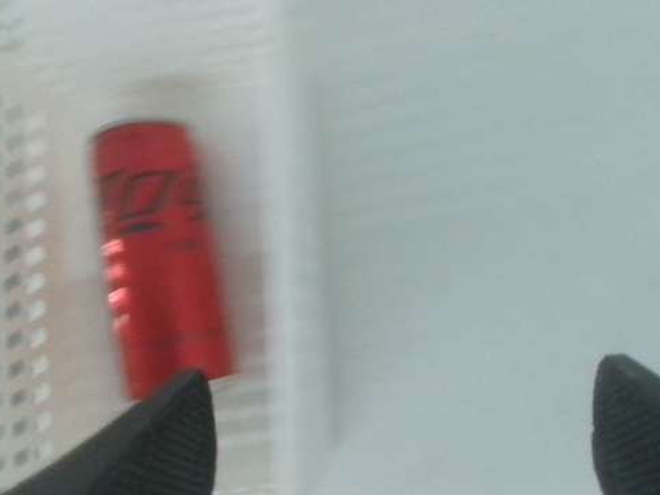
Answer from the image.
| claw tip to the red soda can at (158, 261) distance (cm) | 22.8 |
